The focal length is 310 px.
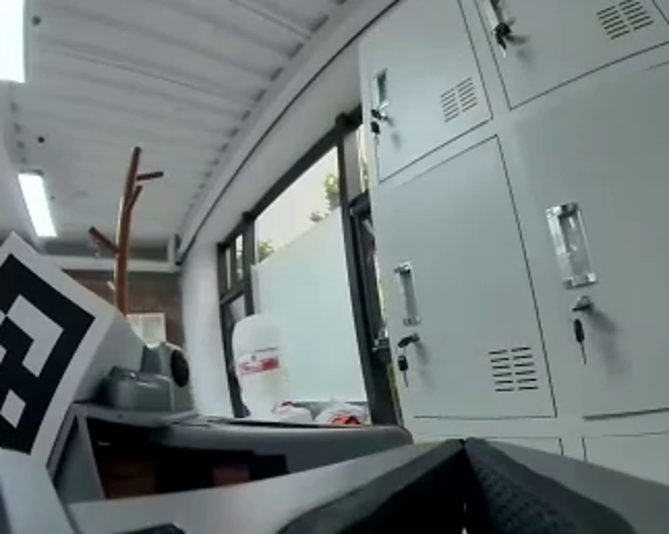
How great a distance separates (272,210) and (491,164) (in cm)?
278.9

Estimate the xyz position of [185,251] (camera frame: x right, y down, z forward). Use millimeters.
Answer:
(-2000, -215, 4415)

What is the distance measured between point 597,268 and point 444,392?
30.4cm

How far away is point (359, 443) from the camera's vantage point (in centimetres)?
11.9

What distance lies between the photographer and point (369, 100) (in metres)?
0.674

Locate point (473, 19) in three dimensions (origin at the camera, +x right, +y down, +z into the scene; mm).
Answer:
(207, -463, 459)

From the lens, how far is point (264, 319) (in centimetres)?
160.9

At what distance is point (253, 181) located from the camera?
2.873m

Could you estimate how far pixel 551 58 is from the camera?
1.097 feet

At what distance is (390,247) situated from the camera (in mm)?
576

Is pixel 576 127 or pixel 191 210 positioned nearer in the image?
pixel 576 127

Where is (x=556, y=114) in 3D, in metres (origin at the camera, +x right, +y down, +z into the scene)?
(0.277, -0.218, 0.328)

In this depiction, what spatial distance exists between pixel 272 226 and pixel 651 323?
9.780 ft

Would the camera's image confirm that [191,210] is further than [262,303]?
Yes

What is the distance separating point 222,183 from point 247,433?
3.129 m

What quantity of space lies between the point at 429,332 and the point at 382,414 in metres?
1.277

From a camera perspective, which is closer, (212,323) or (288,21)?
(288,21)

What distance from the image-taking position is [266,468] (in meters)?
0.107

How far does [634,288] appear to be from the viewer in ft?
0.769

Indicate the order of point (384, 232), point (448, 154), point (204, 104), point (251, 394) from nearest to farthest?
point (448, 154) < point (384, 232) < point (251, 394) < point (204, 104)

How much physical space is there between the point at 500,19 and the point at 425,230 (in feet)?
1.303

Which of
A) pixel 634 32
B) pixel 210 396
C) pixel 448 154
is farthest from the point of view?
pixel 210 396

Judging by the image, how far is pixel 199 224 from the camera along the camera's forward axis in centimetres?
375.2
